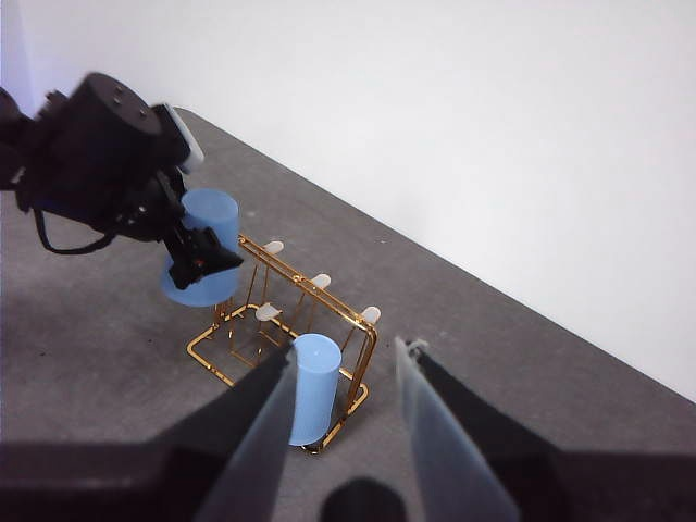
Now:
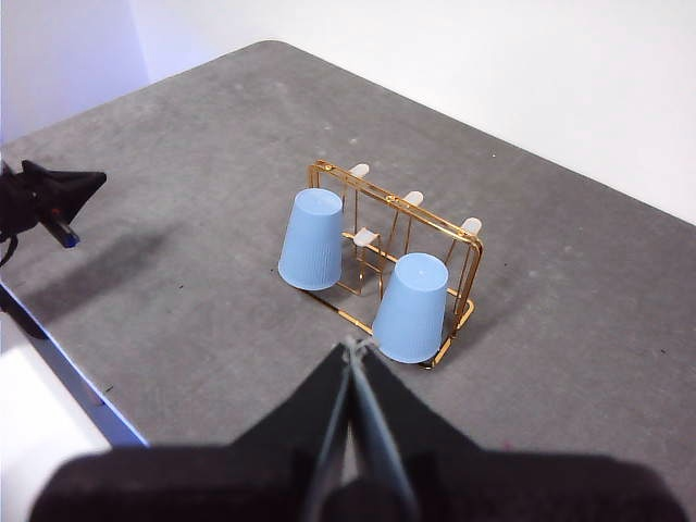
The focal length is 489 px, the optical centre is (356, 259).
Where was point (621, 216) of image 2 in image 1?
[489, 307]
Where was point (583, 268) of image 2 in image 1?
[456, 352]
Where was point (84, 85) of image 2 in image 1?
out of view
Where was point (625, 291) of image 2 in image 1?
[491, 377]
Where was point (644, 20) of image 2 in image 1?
[510, 142]
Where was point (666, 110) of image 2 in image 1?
[526, 219]
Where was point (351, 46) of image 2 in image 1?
[257, 125]
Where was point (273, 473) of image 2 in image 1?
on the gripper
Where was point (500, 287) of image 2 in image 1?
[382, 368]
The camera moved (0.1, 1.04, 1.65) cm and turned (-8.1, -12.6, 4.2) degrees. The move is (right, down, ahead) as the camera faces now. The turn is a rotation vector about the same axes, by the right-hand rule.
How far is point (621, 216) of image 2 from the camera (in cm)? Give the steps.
Match in image 1: (489, 307)
Lens distortion: small
Without the rotation = (489, 307) rotated by (8.1, 12.6, -4.2) degrees = (614, 224)
Disparity in y = 224 - 216 = 8 px, too small to triangulate
Depth by eye ≈ 79.0 cm
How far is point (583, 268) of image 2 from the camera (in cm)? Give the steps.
Match in image 1: (456, 352)
Lens distortion: small
Without the rotation = (456, 352) rotated by (8.1, 12.6, -4.2) degrees = (577, 274)
Disparity in x = 577 - 583 = -6 px, too small to triangulate
Depth by eye ≈ 71.2 cm
